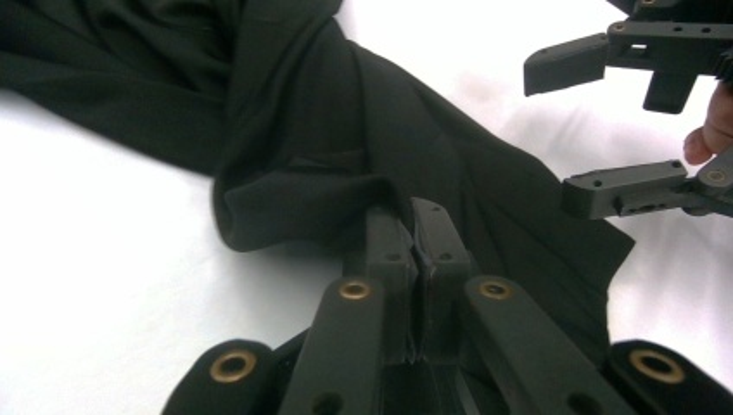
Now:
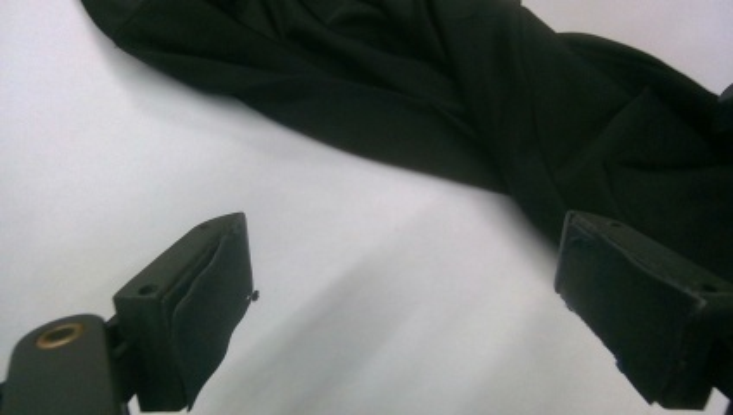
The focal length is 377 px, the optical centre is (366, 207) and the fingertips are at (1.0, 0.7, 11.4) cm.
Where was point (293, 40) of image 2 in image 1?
[106, 29]
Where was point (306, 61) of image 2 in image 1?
[115, 56]
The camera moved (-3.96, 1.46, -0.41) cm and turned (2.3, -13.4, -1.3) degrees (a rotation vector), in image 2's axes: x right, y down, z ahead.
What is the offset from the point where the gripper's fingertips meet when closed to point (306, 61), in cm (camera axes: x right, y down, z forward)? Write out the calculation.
Same point in image 1: (115, 56)
Lens distortion: small
Corrected for the turn = (115, 56) rotated by (-2.3, 13.4, 1.3) degrees = (232, 85)
Shift in x = 232 - 306 = -74 px
Pixels from centre = 232 - 366 = -134 px
Depth = (focal length × move right - pixels from centre × move ahead) / shift = (377 × (-3.96) - (-134) × (-0.41)) / (-74) = (-1492.92 - 54.94) / (-74) = -1547.86 / (-74) = 20.9 cm
Right of the camera = (x - centre x) × depth / focal length = (306 - 366) × 20.9 / 377 = -3.3 cm
Down from the camera = (y - centre y) × depth / focal length = (61 - 207) × 20.9 / 377 = -8.1 cm
Offset = (right, down, depth) - fingertips = (-3.3, -8.1, 20.9) - (1.0, 0.7, 11.4) = (-4.3, -8.8, 9.5) cm
Between the fingers? no
